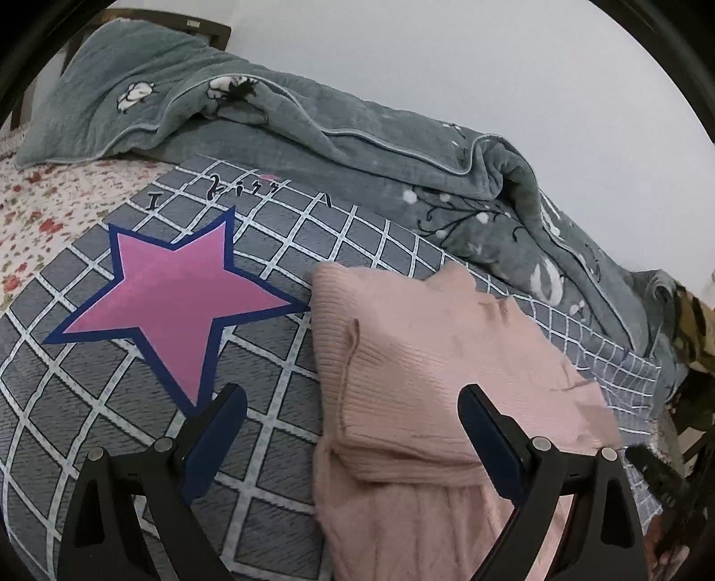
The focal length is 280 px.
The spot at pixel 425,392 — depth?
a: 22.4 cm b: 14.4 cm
b

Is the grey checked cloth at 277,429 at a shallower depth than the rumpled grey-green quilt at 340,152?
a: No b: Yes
b

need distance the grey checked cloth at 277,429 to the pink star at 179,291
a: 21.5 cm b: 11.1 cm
b

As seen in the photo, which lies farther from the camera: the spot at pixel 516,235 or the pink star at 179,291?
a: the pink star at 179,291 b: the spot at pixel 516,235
b

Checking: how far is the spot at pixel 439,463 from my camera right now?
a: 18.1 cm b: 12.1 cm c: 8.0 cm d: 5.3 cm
b

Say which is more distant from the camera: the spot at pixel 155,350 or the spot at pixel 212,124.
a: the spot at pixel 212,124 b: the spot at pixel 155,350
a

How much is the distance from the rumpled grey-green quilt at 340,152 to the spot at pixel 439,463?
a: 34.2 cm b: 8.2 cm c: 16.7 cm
a

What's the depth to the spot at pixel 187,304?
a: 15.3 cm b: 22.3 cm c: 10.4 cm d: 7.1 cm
a

